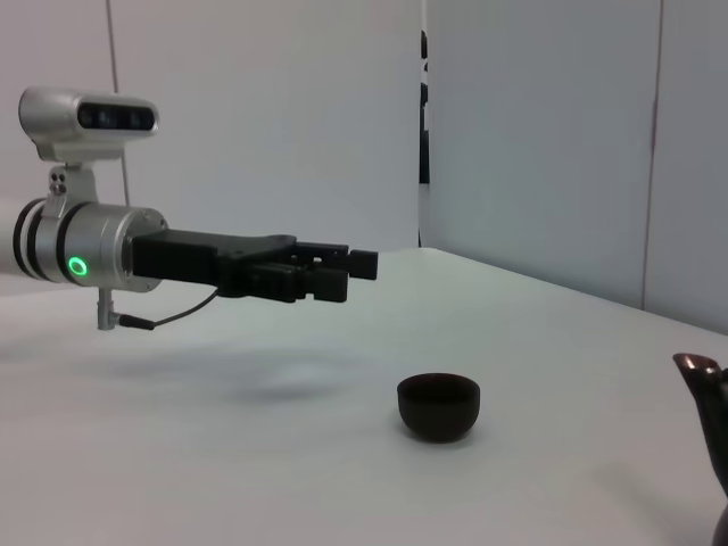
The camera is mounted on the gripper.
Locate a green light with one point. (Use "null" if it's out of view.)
column 77, row 266
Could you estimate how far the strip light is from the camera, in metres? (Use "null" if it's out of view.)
null
